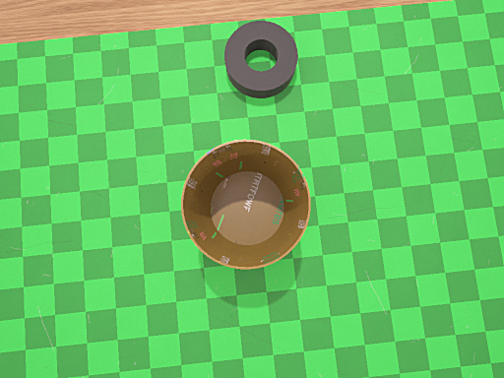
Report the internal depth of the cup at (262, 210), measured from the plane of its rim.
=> about 7.3cm
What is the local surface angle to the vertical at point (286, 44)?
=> about 90 deg
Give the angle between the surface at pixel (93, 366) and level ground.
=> about 0 deg
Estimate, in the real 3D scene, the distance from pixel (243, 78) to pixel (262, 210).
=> about 12.5cm
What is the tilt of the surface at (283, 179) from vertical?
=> about 11 deg
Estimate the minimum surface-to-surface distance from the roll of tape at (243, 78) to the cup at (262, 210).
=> about 6.9cm
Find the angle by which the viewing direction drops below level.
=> about 84 deg
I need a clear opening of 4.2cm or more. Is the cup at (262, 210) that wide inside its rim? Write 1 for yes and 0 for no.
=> 1
